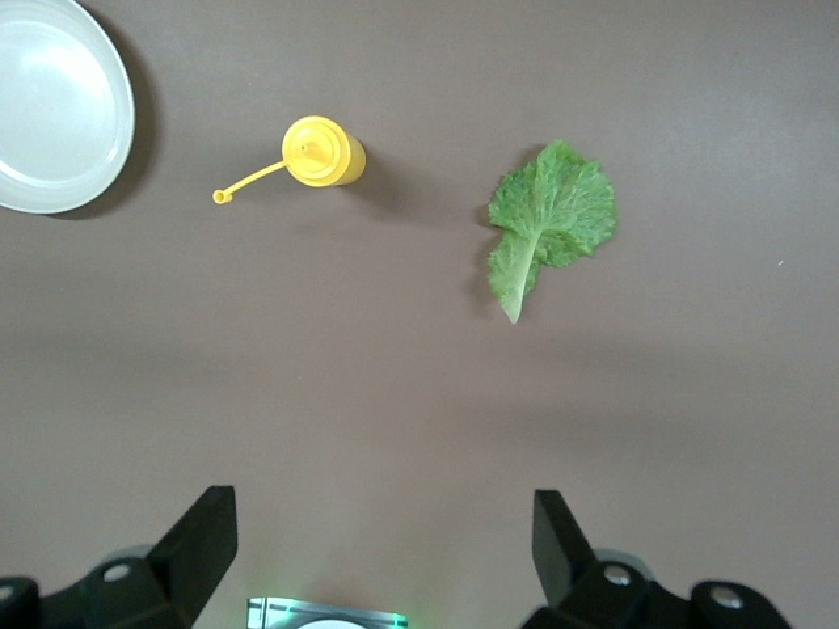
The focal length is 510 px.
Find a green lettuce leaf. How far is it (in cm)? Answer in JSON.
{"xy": [552, 206], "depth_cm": 48.4}
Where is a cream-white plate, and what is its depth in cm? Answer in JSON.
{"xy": [66, 85], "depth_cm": 46.4}
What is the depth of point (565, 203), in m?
0.486
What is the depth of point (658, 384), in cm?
55.3
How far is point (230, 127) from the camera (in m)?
0.481
